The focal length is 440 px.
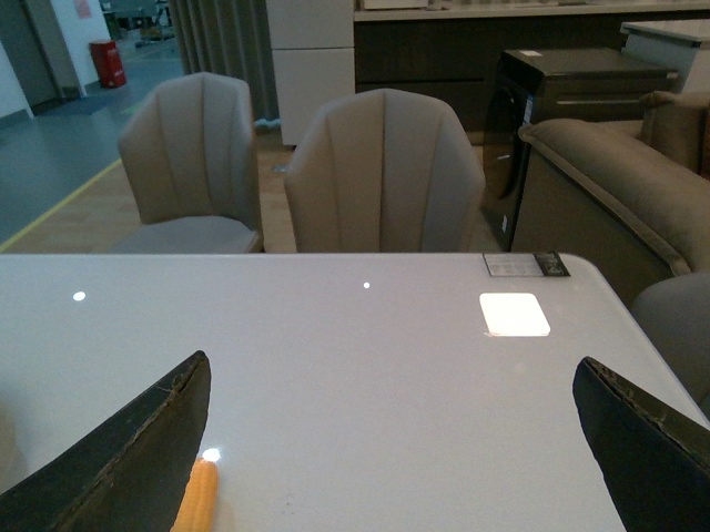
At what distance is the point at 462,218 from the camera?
98.8cm

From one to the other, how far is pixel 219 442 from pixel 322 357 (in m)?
0.174

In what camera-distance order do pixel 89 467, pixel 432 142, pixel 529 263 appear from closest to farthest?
1. pixel 89 467
2. pixel 529 263
3. pixel 432 142

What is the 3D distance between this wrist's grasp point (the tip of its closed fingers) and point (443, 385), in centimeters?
48.4

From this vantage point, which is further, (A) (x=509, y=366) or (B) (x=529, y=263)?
(B) (x=529, y=263)

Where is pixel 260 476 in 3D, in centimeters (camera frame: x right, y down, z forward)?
(-9.7, 20.9, 44.8)

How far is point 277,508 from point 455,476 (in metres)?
0.181

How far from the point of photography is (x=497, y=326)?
65.2cm

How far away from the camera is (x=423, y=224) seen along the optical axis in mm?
1061

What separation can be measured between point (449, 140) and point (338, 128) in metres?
0.251

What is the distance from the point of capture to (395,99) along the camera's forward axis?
100.4 cm

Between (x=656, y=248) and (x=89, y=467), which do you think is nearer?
(x=89, y=467)

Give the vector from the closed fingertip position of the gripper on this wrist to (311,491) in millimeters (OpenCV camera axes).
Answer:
(-52, 196, 335)

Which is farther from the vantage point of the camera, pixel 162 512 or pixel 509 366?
pixel 509 366

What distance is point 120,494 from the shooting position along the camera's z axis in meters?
0.068

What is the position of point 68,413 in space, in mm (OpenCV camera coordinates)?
(-339, 169, 517)

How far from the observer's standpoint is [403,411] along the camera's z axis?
52.3 cm

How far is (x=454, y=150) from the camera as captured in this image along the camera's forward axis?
38.58 inches

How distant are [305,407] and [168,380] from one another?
464 mm

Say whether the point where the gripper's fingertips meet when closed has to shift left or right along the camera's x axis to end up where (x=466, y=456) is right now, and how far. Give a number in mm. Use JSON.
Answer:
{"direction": "right", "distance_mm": 111}

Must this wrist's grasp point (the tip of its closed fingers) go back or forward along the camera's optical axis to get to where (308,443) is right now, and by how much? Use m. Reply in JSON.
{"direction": "forward", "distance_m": 0.383}

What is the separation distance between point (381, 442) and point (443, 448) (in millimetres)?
68

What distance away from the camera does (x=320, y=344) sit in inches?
24.62

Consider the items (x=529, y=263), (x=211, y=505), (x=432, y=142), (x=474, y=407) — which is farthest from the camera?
(x=432, y=142)

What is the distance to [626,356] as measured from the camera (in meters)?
0.599

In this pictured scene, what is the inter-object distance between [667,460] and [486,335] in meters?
0.582

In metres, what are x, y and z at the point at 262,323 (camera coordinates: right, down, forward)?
(-0.140, 0.078, 0.665)
